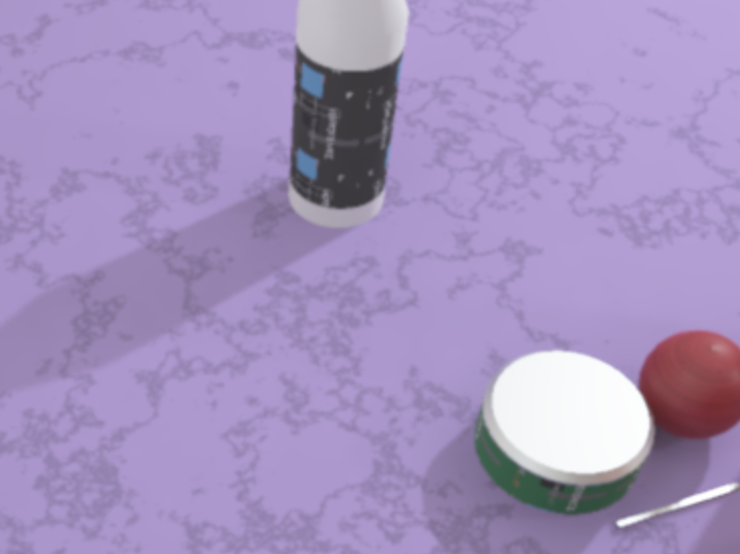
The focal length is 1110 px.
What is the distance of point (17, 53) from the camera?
0.792m

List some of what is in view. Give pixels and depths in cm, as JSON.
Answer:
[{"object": "ball", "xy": [696, 383], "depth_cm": 55.7}]

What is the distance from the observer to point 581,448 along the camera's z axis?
21.22 inches

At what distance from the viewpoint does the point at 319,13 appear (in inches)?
23.63

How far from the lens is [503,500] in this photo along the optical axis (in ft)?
1.819

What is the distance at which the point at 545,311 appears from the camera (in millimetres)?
654

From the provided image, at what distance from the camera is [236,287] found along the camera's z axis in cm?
64.5
